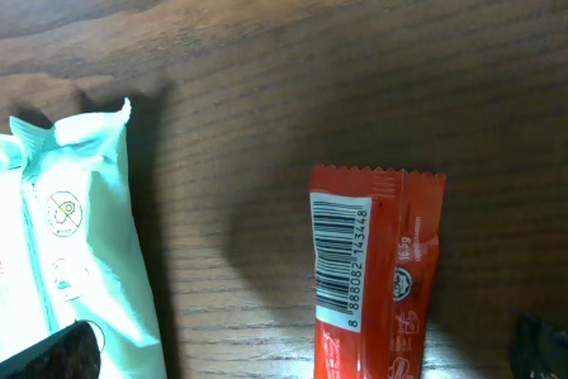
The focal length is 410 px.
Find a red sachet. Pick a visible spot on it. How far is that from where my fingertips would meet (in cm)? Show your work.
Where the fingertips would meet: pixel (295, 355), depth: about 9.5 cm
Red sachet: pixel (374, 205), depth: about 10.0 cm
Ahead = object depth - fingertip depth = 10.0 - 9.5 = 0.5 cm
Right of the fingertips: about 1.9 cm
Down from the fingertips: about -3.5 cm
Straight-line distance = sqrt(ahead^2 + right^2 + down^2) = sqrt(0.5^2 + 1.9^2 + (-3.5)^2) = 4.0 cm
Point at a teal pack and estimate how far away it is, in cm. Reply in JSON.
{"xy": [56, 269], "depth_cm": 11.7}
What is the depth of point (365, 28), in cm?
10.9
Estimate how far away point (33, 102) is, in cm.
16.2
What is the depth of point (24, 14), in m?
0.162
